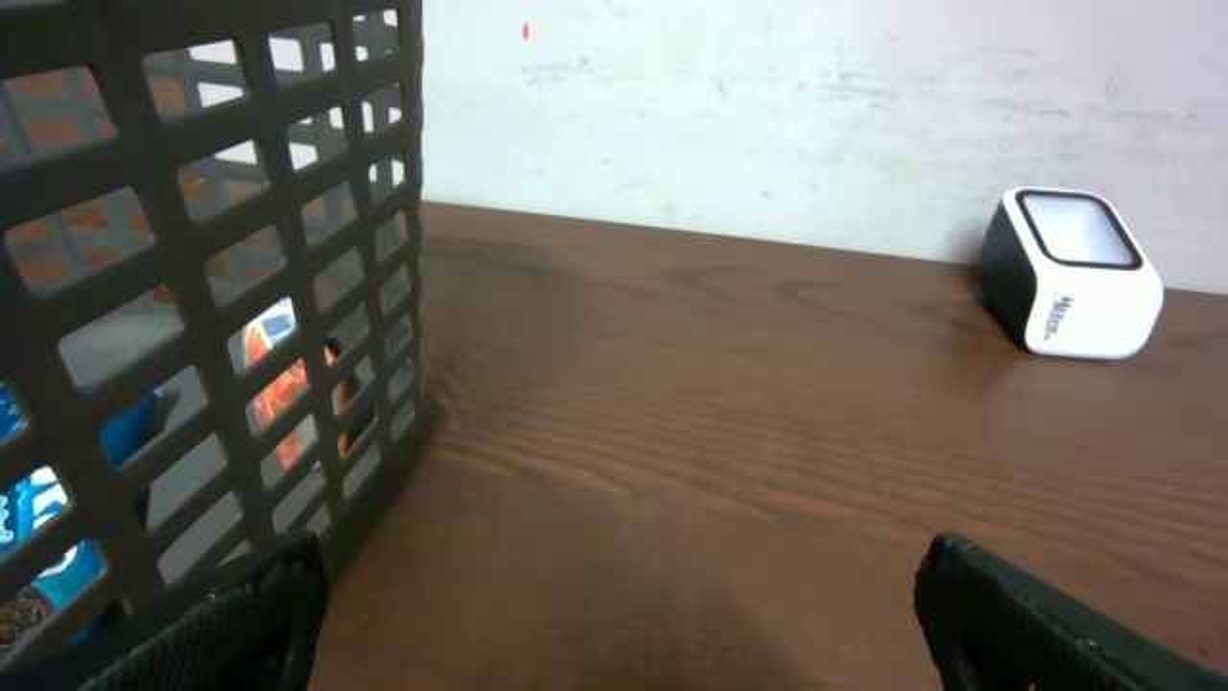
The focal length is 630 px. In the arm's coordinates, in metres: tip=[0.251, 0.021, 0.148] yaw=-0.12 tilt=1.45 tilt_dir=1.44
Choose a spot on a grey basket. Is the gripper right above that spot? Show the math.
Grey basket: at (212, 118)
Spot straight below the gripper: below the picture
Gap right in the picture ≈ -0.095 m
Gap up in the picture ≈ 0.085 m
Picture right, in the arm's axes = (cos(yaw), sin(yaw)) = (cos(-0.12), sin(-0.12)) = (0.993, -0.120)
Picture up, in the arm's axes = (-sin(yaw), cos(yaw)) = (0.120, 0.993)
Move = gap right · picture right + gap up · picture up = -0.095 · (0.993, -0.120) + 0.085 · (0.120, 0.993) = (-0.084, 0.096) m
Target = tip + move = (0.251, 0.021) + (-0.084, 0.096) = (0.167, 0.117) m
Distance to move = √((-0.084)² + 0.096²) = 0.128 m
Lined up (within 0.02 m)? 0.128 ≥ 0.02, so no
